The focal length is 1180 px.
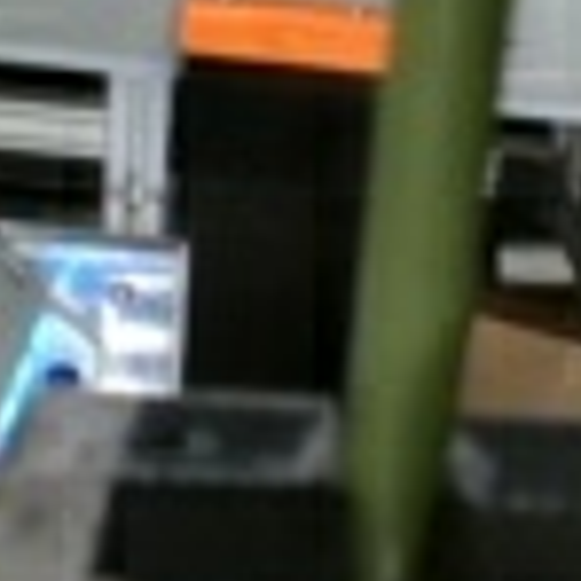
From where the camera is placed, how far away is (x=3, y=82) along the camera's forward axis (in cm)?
122.5

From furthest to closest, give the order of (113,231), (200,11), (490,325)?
(490,325) > (113,231) > (200,11)

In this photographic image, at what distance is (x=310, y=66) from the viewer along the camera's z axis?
32.0 centimetres

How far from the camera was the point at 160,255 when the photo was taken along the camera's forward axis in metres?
0.481

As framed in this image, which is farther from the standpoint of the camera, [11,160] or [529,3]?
[11,160]

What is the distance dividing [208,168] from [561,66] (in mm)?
103

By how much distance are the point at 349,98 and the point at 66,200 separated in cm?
95.8

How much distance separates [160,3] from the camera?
1.082 feet

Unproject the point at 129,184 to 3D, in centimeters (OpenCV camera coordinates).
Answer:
(-6.6, -4.4, 49.5)

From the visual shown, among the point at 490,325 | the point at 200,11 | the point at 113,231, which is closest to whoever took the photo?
the point at 200,11

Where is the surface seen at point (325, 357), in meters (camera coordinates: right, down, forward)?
(0.031, 0.059, 1.052)

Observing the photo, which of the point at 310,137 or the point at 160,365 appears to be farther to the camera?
the point at 160,365

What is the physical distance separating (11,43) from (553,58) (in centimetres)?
15.1

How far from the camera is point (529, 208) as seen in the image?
3.805ft

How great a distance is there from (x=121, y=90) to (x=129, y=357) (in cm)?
11.1

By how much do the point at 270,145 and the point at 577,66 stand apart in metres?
0.089

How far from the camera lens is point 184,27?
0.332 meters

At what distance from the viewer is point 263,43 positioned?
1.044ft

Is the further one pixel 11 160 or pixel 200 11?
pixel 11 160

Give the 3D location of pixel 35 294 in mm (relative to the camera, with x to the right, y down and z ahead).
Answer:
(-102, 2, 478)

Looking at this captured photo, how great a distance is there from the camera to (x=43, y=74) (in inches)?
49.02

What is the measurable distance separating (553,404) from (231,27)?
0.949 m

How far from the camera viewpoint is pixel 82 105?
120.6 cm
